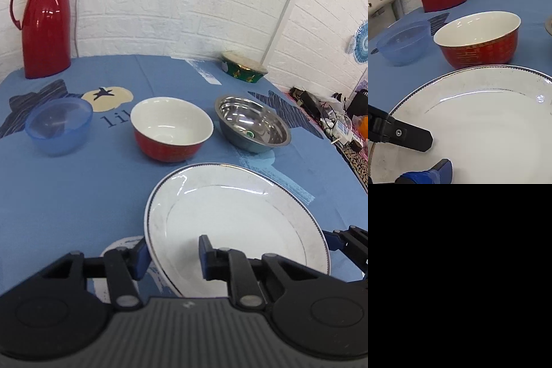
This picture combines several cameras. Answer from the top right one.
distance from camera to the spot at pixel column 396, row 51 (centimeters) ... 35.2
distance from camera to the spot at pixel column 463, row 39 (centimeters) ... 31.5
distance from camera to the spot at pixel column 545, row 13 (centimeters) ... 40.7
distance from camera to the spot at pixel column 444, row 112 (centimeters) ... 19.8
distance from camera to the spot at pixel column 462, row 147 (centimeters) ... 16.8
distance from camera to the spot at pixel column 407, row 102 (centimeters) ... 20.0
